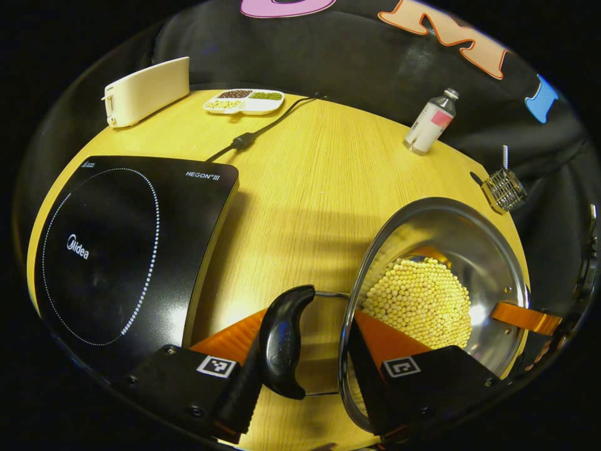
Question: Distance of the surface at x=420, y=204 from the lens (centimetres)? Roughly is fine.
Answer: 14 cm

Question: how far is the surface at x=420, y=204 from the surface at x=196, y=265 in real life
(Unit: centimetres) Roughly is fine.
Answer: 17 cm

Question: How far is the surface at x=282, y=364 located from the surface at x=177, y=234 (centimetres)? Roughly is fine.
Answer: 11 cm

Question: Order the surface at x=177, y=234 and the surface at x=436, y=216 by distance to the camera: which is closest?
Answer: the surface at x=177, y=234

